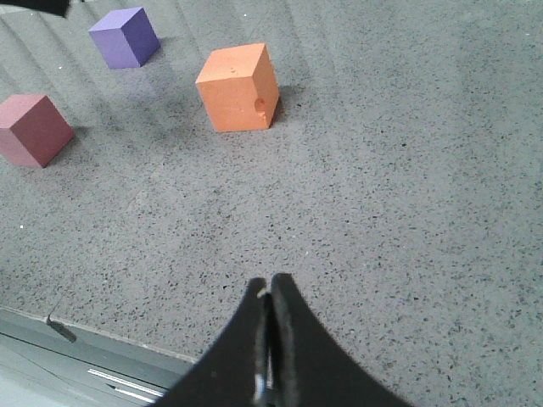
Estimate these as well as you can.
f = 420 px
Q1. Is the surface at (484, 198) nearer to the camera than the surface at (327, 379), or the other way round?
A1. the surface at (327, 379)

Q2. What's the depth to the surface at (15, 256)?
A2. 38.9 cm

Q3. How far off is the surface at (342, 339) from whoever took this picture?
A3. 25.7 cm

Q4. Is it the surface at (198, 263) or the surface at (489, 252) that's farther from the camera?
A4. the surface at (198, 263)

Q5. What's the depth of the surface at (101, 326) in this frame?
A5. 31.1 cm

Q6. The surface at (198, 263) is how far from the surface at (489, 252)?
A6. 20.5 cm

